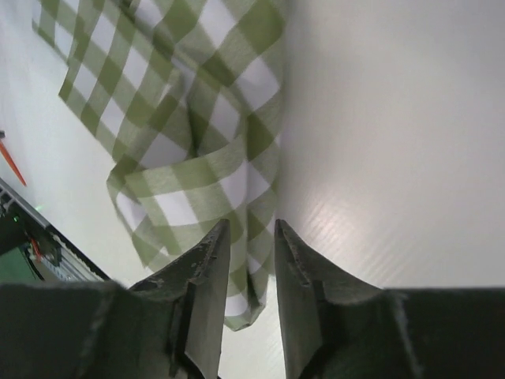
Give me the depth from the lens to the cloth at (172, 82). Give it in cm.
22.4
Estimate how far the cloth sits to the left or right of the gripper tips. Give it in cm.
5.8 to the left
